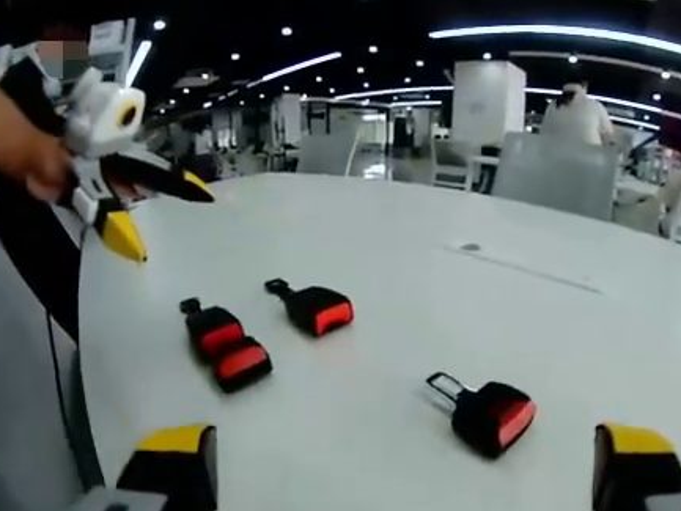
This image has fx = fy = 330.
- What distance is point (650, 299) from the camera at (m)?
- around 0.34 m
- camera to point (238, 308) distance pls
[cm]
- around 40 cm
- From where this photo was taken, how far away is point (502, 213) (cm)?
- around 84 cm
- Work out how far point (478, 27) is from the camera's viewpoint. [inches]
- around 142 in
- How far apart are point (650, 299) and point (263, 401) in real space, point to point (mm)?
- around 550 mm
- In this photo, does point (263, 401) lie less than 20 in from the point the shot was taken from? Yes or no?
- yes
